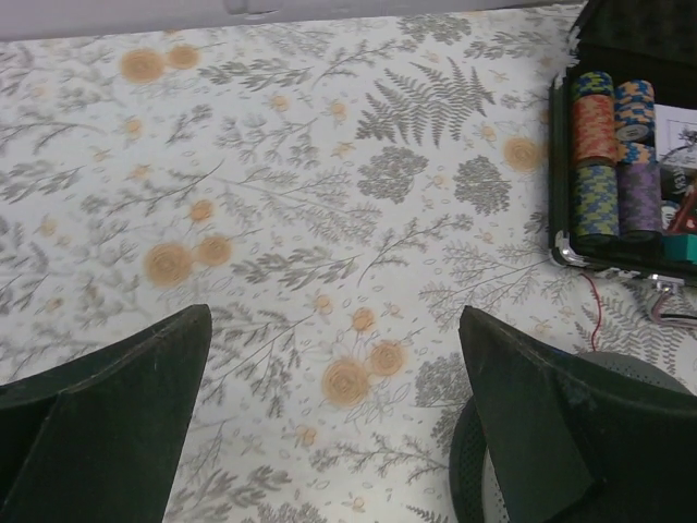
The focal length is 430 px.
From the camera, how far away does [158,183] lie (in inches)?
15.13

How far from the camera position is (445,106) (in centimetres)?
43.8

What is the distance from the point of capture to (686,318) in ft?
1.311

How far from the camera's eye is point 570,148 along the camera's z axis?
0.409 meters

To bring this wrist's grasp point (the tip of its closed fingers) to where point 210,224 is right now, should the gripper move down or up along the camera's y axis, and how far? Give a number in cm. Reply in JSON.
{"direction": "up", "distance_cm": 5.4}

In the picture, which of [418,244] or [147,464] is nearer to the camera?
[147,464]

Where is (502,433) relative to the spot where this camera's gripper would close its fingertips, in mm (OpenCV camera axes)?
(45, 27, -36)

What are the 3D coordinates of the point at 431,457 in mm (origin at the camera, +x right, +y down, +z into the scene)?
(76, 159, 352)

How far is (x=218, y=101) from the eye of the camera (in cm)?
41.1

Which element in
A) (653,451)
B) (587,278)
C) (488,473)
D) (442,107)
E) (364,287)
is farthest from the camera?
(442,107)

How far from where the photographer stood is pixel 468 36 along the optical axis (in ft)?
1.523

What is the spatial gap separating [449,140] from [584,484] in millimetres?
396

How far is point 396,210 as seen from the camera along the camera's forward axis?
0.404 m

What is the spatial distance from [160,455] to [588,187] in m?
0.404

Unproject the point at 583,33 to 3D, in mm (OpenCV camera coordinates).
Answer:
(234, -223, 406)

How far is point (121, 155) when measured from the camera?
15.26 inches

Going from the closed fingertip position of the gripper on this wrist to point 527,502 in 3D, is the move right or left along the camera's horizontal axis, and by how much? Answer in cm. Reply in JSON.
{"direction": "right", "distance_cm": 4.5}

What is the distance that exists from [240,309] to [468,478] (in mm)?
227

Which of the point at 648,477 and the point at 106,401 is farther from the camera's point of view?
the point at 106,401

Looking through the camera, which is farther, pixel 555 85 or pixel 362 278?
pixel 555 85

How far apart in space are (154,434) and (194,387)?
1.15 inches

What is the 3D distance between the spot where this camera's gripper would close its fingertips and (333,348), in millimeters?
223

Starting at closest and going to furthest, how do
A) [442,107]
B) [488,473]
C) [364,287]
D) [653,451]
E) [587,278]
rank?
1. [653,451]
2. [488,473]
3. [364,287]
4. [587,278]
5. [442,107]

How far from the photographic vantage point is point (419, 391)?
36.5 cm

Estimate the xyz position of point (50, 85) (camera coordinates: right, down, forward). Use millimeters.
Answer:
(-272, -169, 397)

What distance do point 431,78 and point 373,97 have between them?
0.069 meters

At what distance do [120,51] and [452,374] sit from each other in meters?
0.438
